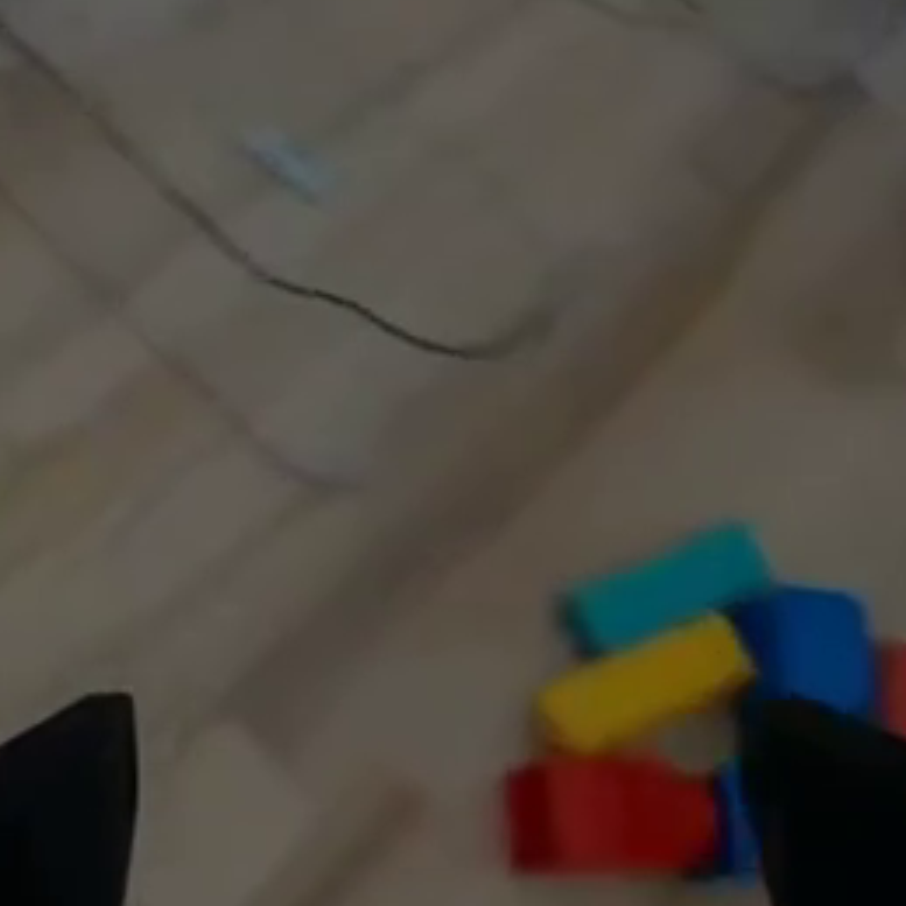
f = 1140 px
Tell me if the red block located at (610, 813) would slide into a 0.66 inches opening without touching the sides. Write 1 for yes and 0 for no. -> 0
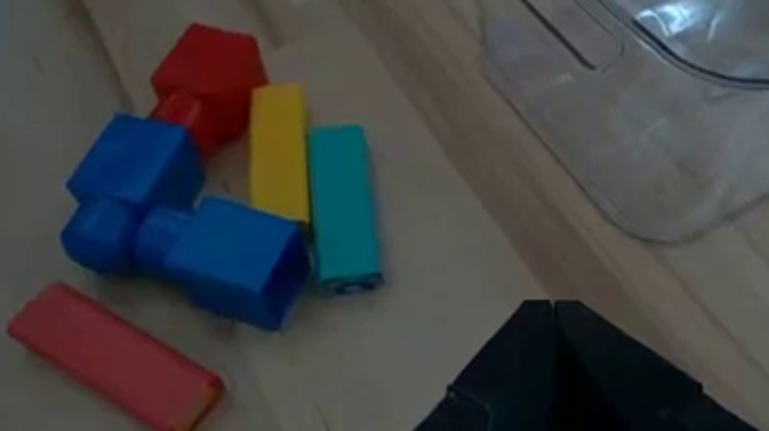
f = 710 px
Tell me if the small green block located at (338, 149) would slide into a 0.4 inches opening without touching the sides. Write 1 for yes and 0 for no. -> 0
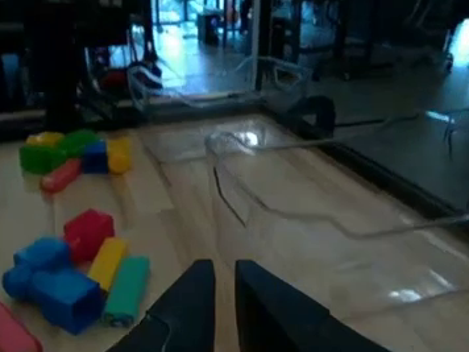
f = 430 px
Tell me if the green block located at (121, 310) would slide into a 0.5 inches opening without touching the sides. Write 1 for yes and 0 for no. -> 0
